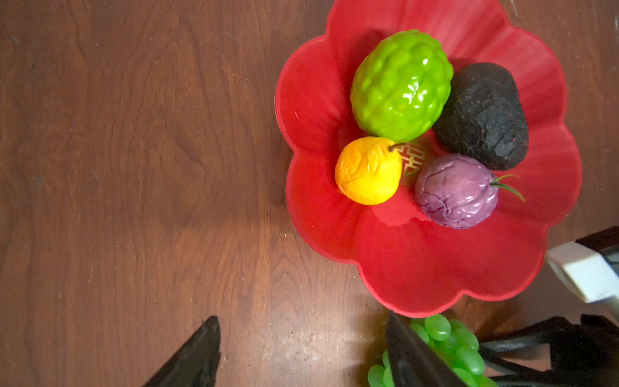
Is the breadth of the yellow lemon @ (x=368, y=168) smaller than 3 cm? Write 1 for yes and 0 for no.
0
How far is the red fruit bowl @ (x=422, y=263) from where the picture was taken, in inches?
Approx. 6.9 in.
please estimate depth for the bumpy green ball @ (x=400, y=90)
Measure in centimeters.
Approx. 15.7 cm.
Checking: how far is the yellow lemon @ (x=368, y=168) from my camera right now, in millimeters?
Approx. 158 mm.
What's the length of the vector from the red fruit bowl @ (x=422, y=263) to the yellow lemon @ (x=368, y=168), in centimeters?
Approx. 8.7 cm.
